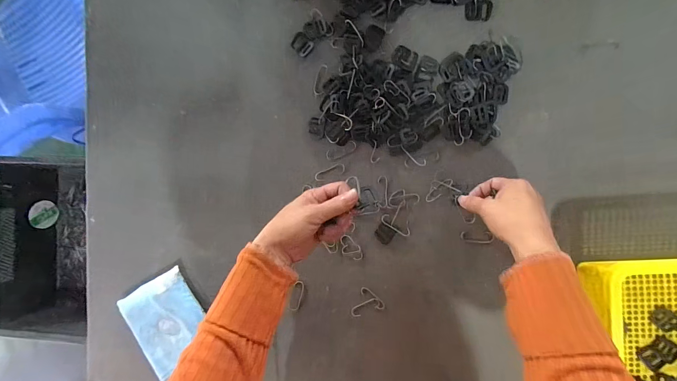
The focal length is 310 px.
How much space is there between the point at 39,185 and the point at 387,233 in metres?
0.750

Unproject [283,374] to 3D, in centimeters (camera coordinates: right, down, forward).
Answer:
(-8.3, 27.6, 46.1)

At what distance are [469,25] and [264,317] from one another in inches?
17.23

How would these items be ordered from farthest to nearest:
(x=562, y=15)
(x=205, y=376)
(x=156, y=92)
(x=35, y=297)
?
(x=35, y=297) → (x=156, y=92) → (x=562, y=15) → (x=205, y=376)

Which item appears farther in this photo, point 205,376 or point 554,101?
point 554,101

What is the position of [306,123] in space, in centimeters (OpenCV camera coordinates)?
(-4.6, -9.6, 43.9)

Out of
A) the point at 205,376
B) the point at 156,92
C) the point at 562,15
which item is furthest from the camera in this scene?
the point at 156,92

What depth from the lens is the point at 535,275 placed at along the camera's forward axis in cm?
27.6

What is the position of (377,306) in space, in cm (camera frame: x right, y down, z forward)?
(5.5, 16.4, 43.7)

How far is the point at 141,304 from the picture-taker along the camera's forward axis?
0.451 m

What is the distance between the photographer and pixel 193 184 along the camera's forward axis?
46.6 centimetres

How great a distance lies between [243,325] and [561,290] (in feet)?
0.927

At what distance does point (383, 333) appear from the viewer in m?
0.435

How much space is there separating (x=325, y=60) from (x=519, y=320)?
0.388 metres

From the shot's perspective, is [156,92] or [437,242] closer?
[437,242]

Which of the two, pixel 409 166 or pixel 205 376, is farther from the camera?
pixel 409 166

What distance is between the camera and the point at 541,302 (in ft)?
0.884

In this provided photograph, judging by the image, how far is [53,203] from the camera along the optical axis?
2.259 feet

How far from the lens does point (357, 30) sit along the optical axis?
41.9 cm

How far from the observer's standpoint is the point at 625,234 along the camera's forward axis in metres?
0.396

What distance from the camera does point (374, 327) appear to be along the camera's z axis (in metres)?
0.437

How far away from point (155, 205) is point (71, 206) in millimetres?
415

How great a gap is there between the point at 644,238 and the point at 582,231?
0.071 metres
